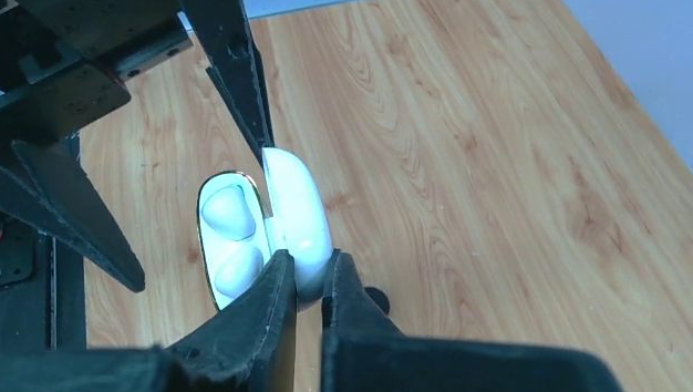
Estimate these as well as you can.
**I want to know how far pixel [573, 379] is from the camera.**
3.3 cm

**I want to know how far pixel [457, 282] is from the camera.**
50.1 cm

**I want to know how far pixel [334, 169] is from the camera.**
56.5 cm

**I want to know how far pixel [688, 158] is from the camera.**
58.7 cm

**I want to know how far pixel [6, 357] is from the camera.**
3.2 cm

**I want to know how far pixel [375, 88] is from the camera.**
63.2 cm

